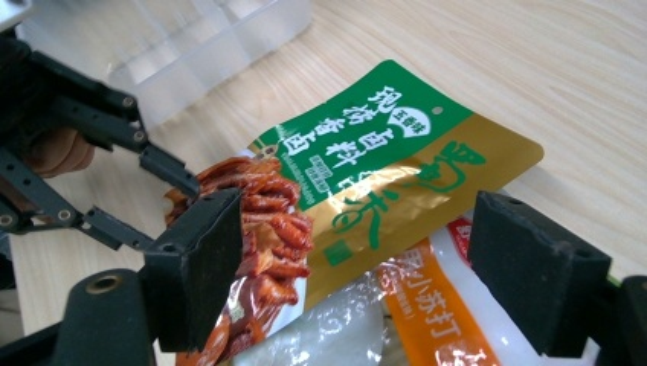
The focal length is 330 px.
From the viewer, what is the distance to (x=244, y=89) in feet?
1.040

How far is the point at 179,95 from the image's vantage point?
299mm

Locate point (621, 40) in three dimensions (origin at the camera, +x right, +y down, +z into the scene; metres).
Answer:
(0.234, -0.112, 0.258)

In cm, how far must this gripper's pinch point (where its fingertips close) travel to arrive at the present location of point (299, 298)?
8.4

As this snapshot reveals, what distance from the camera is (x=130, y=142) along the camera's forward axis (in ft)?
0.630

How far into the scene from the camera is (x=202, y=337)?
0.073 metres

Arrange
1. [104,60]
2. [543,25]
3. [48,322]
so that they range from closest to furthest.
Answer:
[48,322] < [543,25] < [104,60]

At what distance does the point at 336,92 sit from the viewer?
11.52 inches

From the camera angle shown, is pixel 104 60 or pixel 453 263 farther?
pixel 104 60

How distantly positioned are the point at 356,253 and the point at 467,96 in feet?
0.545

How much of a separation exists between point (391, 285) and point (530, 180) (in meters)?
0.122

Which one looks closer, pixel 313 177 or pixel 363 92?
pixel 313 177

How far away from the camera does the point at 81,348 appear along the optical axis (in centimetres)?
4.7

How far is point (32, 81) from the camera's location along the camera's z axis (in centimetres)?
17.9

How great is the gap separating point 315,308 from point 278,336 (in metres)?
0.023

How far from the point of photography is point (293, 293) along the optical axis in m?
0.177

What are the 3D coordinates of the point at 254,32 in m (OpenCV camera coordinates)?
(-0.062, -0.136, 0.299)

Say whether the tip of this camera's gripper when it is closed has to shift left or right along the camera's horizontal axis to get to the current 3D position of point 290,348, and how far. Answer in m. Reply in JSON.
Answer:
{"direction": "left", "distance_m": 0.025}

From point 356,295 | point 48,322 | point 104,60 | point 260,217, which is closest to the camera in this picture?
point 356,295

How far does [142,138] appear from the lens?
0.193 meters

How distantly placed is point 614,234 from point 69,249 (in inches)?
15.30

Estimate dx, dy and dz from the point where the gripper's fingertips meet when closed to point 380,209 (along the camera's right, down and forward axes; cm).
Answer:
(2.5, 0.9, 8.4)

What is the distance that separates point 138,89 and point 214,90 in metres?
0.072

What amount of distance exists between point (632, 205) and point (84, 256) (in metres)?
0.387

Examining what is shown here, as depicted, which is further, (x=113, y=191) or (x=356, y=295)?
(x=113, y=191)

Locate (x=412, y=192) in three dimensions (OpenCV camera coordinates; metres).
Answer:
(0.053, 0.006, 0.198)

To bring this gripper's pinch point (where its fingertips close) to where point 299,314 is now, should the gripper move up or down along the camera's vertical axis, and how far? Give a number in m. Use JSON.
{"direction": "down", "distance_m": 0.060}
